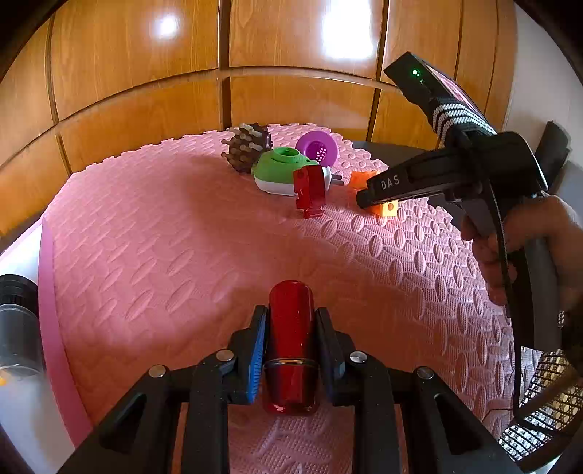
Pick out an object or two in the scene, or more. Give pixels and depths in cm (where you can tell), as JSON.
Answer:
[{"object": "pink-rimmed white bin", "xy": [47, 292]}, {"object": "pink foam mat", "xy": [164, 236], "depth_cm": 17.4}, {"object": "dark red cylinder", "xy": [291, 328], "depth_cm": 9.9}]

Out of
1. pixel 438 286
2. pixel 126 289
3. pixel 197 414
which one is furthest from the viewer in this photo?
pixel 438 286

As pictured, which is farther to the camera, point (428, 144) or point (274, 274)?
point (428, 144)

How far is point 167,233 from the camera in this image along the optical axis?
177mm

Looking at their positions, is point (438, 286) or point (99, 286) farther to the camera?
point (438, 286)

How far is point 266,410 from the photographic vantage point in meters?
0.08

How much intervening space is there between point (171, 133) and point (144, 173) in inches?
6.70

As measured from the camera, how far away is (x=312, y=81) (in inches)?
15.42

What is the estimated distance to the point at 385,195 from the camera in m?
0.13

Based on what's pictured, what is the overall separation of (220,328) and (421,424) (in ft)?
0.37

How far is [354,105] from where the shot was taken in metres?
0.47

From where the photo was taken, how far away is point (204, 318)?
127 millimetres

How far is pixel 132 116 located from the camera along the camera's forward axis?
0.30m

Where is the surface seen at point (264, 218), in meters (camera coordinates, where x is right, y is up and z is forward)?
(-0.023, 0.032, 0.199)

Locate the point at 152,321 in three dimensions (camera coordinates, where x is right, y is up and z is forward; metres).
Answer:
(-0.088, -0.043, 0.120)

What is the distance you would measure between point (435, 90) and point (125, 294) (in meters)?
0.24

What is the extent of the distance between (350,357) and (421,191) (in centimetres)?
9.9

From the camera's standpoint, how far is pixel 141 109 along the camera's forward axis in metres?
0.30
